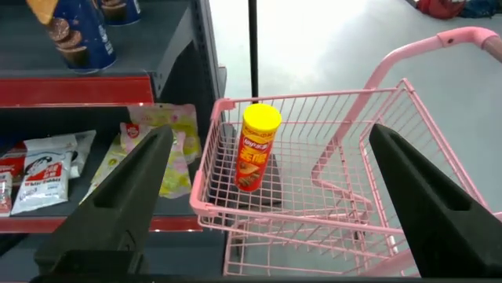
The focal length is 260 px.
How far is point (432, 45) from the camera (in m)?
0.562
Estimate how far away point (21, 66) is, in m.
0.374
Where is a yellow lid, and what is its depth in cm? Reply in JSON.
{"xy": [262, 115], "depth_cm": 46.7}
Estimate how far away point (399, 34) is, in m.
2.448
